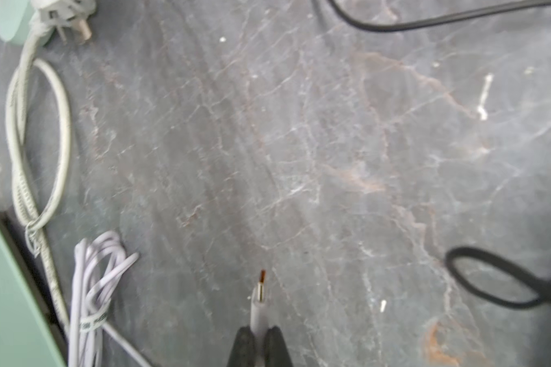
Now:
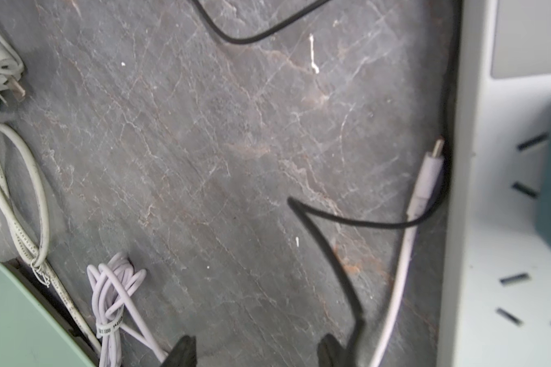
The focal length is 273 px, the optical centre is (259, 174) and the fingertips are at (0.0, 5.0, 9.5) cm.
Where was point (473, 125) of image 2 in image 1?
out of view
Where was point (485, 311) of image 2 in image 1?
out of view
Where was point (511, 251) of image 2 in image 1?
out of view
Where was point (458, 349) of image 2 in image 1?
out of view
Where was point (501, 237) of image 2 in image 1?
out of view
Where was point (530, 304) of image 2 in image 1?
out of view
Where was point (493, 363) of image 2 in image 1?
out of view
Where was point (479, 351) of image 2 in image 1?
out of view
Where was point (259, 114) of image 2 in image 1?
[384, 144]
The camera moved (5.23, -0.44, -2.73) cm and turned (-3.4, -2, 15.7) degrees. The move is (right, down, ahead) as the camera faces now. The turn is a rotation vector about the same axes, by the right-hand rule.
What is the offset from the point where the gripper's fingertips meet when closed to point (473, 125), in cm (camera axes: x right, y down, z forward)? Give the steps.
Match in image 1: out of view, so can't triangulate
Estimated depth ~ 8.2 cm
Right of the camera = (x - centre x) * depth / focal length = (473 - 259) * 8.2 / 273 = 6.4 cm
Down from the camera = (y - centre y) * depth / focal length = (125 - 174) * 8.2 / 273 = -1.5 cm
Offset = (right, down, depth) - fingertips = (6.4, -1.5, 8.2) - (0.0, 5.0, 9.5) = (6.4, -6.5, -1.3) cm
Between the fingers? no
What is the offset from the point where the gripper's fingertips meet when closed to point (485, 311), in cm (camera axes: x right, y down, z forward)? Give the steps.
Match in image 1: out of view, so can't triangulate
Estimated depth ~ 9.6 cm
Right of the camera ~ 7.9 cm
Down from the camera ~ 4.5 cm
Offset = (right, down, depth) - fingertips = (7.9, 4.5, 9.6) - (0.0, 5.0, 9.5) = (7.9, -0.5, 0.1) cm
Between the fingers? no
